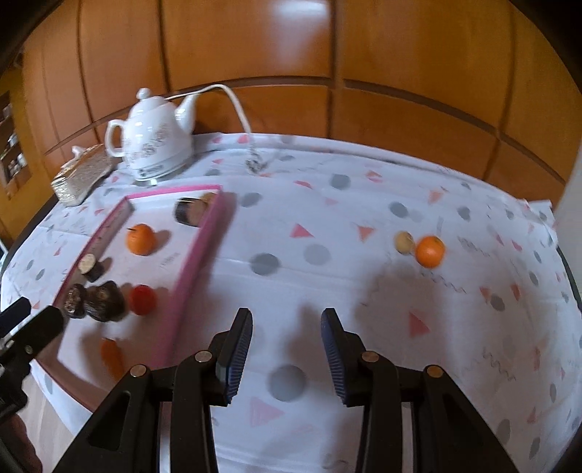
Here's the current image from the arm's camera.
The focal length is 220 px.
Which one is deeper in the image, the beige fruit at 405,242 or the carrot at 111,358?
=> The beige fruit
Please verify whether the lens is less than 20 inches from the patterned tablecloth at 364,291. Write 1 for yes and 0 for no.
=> 1
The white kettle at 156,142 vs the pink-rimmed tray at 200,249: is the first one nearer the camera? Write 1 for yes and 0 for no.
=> 0
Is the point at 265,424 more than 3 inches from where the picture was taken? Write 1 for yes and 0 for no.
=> 1
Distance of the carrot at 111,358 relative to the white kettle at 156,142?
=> ~14.2 inches
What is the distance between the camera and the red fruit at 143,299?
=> ~7.0 inches
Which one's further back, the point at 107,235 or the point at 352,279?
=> The point at 107,235
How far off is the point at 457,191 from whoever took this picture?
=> ~13.8 inches
